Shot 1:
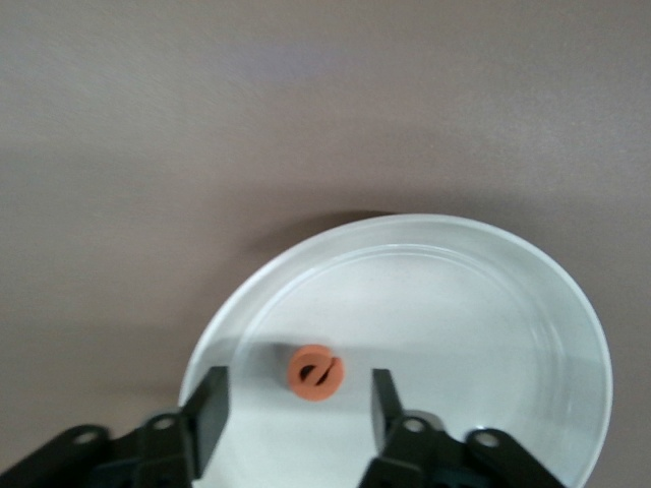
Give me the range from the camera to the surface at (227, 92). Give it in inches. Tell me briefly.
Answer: That's 6.5 inches.
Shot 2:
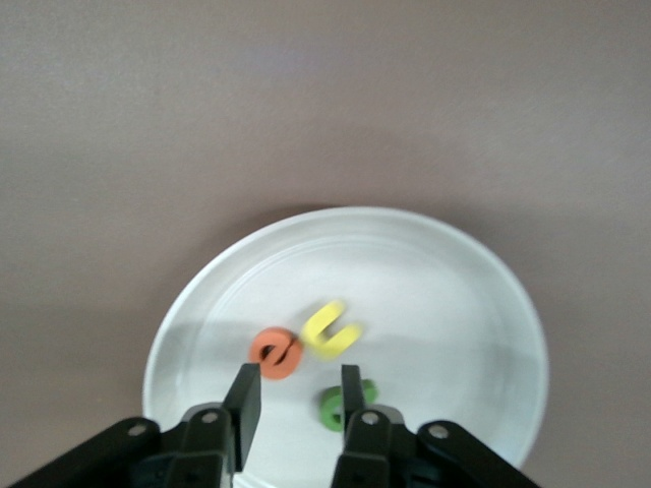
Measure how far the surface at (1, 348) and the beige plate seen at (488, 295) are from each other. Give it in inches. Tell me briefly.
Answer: About 9.8 inches.
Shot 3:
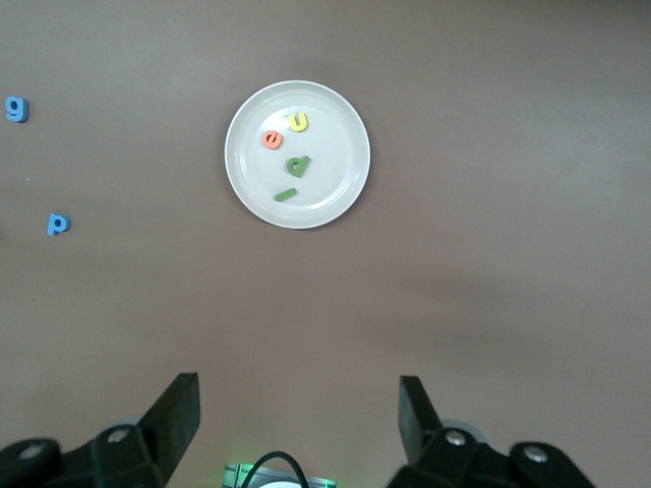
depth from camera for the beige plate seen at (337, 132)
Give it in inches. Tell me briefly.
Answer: The camera is 21.6 inches from the beige plate seen at (337, 132).
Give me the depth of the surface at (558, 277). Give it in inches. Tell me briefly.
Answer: 23.7 inches, roughly.
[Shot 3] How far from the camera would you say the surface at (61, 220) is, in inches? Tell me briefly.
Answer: About 22.7 inches.
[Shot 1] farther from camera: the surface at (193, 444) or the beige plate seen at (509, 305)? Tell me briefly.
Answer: Looks like the beige plate seen at (509, 305).
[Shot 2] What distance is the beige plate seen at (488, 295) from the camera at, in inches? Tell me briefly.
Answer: Roughly 7.8 inches.
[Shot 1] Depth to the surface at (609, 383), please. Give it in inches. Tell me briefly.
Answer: The camera is 7.1 inches from the surface at (609, 383).
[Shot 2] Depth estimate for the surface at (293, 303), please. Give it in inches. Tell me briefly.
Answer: Close to 7.9 inches.
